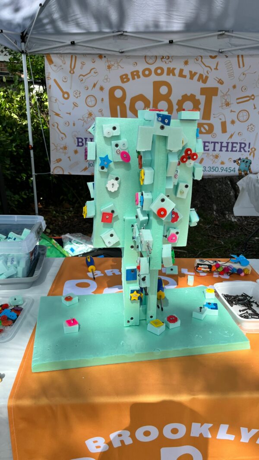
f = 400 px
estimated depth of the tent leg (centimetres): 278.5
width of the foam sculpture (centimetres): 28.2
the green foam base slab max extent (centimetres): 59.5
longest extent of the foam sculpture (centimetres): 61.0
the tent leg at <30, 130> distance from the green foam base slab at <127, 340> (centimetres): 203.5
